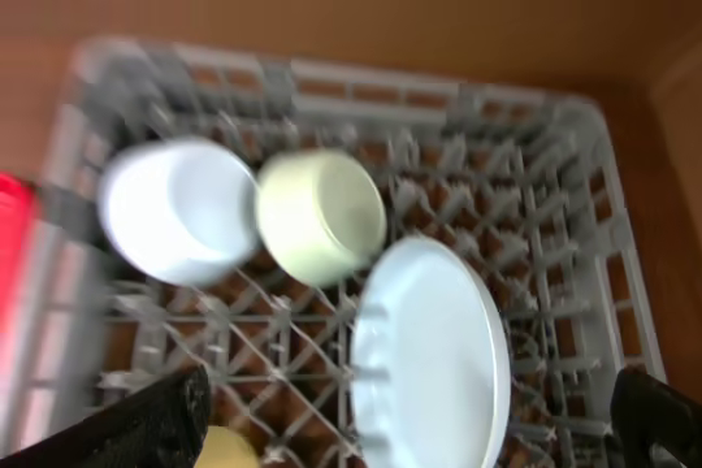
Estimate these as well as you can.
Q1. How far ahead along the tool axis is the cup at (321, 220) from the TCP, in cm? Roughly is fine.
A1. 22 cm.

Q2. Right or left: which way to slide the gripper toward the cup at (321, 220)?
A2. Left.

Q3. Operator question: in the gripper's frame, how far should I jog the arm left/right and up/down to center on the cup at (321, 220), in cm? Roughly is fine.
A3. 7 cm to the left; 5 cm down.

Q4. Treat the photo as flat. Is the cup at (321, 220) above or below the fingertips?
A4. Above.

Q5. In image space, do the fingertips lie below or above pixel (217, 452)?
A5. Above.

